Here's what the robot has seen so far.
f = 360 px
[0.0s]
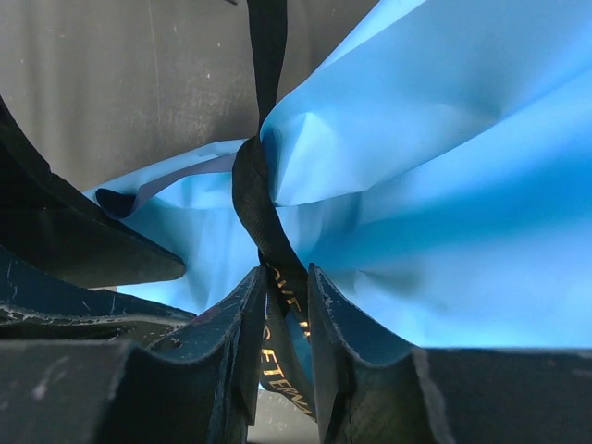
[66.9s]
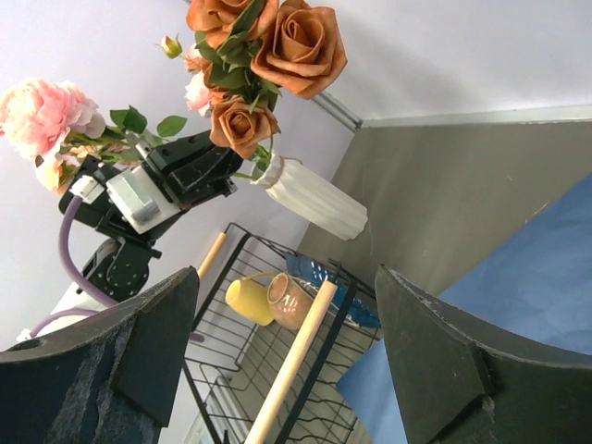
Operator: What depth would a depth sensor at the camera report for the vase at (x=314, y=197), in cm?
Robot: about 65.0 cm
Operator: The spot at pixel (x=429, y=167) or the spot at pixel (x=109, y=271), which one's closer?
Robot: the spot at pixel (x=109, y=271)
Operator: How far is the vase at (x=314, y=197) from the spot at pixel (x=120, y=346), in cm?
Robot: about 58.0 cm
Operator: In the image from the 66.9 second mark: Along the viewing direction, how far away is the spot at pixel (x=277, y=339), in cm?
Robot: about 76.5 cm
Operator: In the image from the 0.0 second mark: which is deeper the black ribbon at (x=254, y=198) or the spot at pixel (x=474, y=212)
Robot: the spot at pixel (x=474, y=212)
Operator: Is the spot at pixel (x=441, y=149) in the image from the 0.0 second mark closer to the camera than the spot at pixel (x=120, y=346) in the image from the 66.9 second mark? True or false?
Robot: false
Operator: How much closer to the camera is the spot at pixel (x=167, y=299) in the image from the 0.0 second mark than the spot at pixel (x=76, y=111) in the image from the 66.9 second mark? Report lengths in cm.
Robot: 14.7 cm
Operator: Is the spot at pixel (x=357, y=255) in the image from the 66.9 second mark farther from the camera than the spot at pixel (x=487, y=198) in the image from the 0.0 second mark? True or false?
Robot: true
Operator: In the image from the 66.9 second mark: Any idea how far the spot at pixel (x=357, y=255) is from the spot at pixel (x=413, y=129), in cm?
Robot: about 28.4 cm
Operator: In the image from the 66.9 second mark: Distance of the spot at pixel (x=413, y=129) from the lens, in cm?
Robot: about 73.6 cm
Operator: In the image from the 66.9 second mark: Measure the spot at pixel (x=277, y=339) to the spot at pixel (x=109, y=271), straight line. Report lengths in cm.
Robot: about 44.7 cm
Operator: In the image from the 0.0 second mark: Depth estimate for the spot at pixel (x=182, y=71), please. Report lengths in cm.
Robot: about 20.0 cm
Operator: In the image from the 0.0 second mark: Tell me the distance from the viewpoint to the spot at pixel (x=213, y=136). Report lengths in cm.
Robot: about 20.4 cm
